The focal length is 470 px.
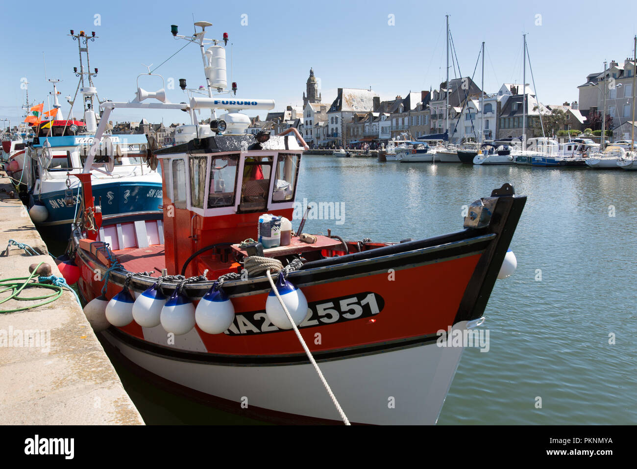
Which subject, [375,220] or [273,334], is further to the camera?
[375,220]

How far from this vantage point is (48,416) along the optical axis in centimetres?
397

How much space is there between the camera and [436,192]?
33656mm

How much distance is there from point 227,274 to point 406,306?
2.10 meters

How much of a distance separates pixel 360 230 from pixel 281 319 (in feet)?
50.7

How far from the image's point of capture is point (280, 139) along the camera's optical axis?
6832 mm

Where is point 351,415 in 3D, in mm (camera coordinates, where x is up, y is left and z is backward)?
(-2180, -399, -5672)

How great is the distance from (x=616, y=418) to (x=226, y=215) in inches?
252

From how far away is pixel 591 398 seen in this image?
290 inches

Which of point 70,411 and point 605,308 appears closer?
point 70,411

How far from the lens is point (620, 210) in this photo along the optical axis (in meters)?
24.0

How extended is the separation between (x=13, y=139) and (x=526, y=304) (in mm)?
48801

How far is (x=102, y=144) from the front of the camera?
33.4 ft

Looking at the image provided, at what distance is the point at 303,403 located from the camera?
19.2 ft

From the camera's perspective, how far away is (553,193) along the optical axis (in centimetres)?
3119

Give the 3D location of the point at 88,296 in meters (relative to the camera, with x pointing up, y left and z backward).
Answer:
(-1.22, 4.58, -9.35)

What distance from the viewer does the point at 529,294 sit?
11602 mm

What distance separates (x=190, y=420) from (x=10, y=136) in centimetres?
6136

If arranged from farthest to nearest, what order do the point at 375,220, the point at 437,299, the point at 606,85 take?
the point at 606,85
the point at 375,220
the point at 437,299

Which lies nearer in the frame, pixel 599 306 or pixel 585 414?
pixel 585 414

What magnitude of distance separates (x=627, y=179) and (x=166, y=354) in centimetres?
4313

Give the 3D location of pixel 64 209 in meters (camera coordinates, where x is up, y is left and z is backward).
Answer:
(0.91, 9.19, -17.03)

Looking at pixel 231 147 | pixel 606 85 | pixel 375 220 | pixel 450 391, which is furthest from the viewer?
pixel 606 85
